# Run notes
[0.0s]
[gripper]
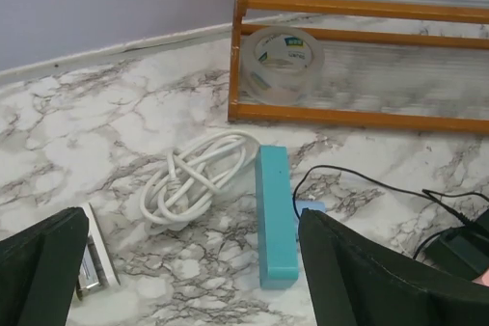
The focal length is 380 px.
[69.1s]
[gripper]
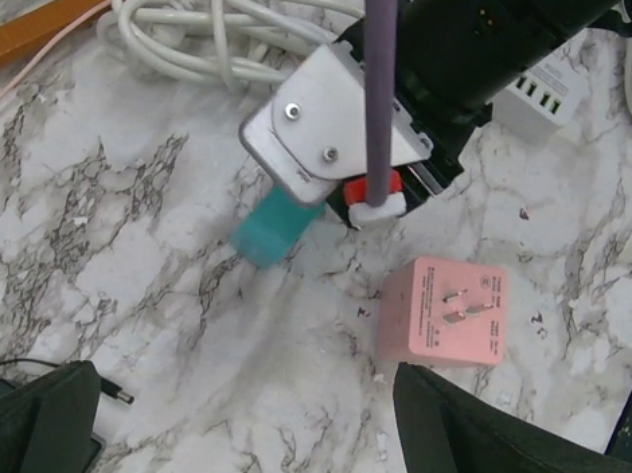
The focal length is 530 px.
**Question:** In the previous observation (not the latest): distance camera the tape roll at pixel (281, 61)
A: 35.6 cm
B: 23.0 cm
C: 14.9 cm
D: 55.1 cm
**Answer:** D

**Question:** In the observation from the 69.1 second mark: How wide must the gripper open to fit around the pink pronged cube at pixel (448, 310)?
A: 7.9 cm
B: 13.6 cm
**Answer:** A

